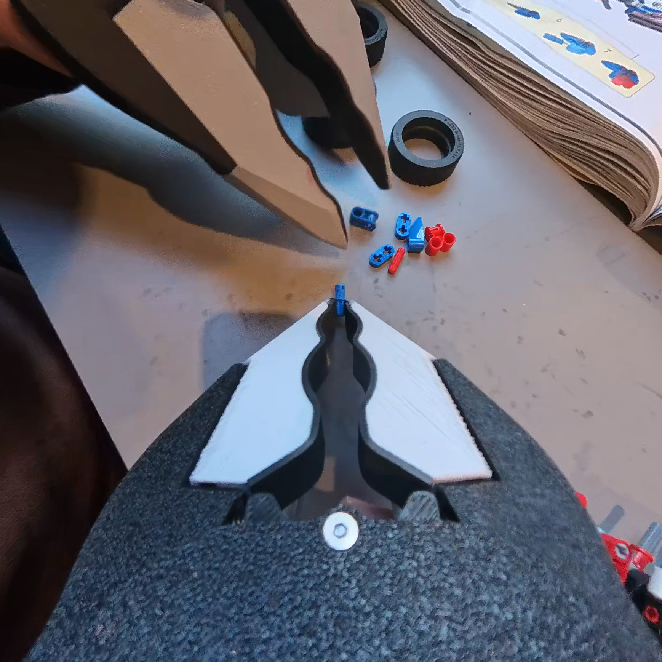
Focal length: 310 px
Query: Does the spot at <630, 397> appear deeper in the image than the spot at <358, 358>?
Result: yes
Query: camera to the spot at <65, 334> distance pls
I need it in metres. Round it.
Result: about 0.15 m
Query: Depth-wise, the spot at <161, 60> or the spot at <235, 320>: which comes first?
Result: the spot at <161, 60>
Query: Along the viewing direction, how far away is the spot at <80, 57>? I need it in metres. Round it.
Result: about 0.08 m
